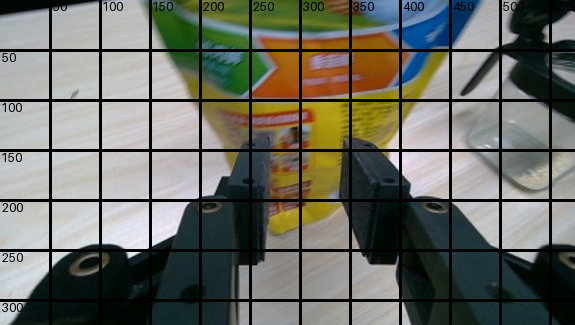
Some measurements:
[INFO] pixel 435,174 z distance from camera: 23.9 cm
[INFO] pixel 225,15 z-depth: 11.5 cm
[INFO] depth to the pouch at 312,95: 13.4 cm
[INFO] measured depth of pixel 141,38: 35.9 cm
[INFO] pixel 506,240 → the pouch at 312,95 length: 17.8 cm
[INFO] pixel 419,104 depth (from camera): 29.6 cm
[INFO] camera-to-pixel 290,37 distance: 12.0 cm
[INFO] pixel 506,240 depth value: 20.3 cm
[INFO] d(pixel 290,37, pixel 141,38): 31.7 cm
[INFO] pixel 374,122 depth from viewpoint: 14.9 cm
